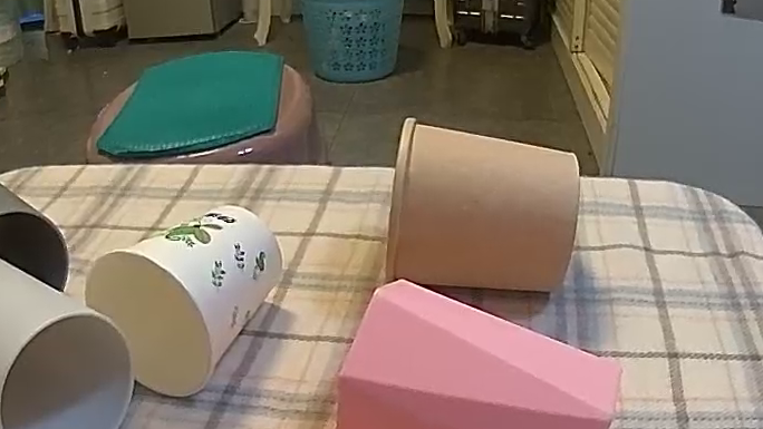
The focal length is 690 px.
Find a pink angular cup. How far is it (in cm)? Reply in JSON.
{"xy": [438, 379], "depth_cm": 23.6}
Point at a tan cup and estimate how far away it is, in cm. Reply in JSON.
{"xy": [482, 208], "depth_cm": 31.9}
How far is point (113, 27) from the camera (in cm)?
265.5
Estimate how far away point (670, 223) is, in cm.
42.0
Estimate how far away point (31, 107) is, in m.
2.11
